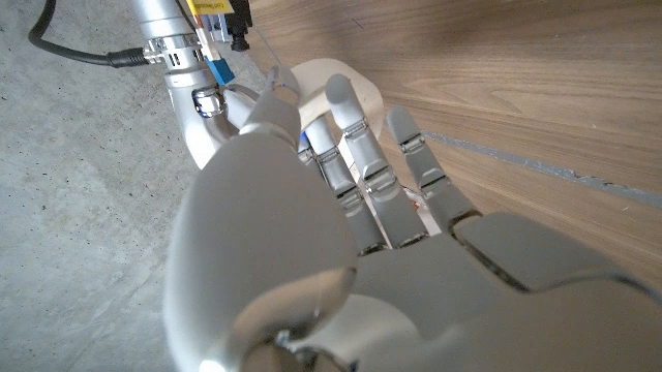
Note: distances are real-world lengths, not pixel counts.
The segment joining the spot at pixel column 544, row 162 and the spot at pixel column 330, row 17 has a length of 35 cm.
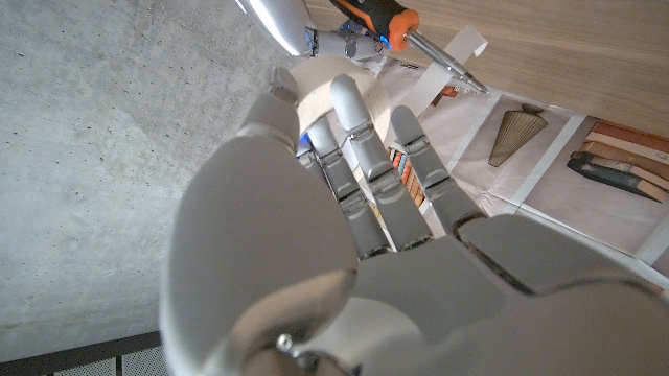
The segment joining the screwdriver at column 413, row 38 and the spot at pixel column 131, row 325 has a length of 152 cm.
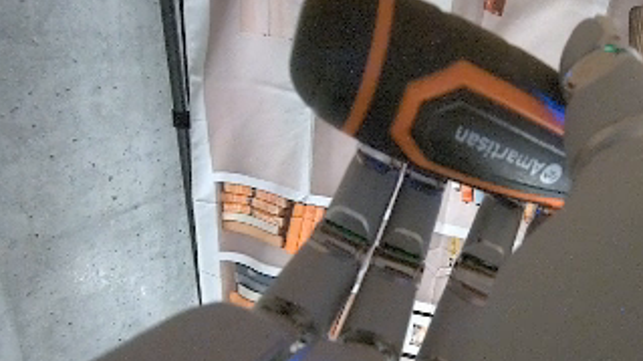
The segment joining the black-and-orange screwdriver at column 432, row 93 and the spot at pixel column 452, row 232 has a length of 59 cm.
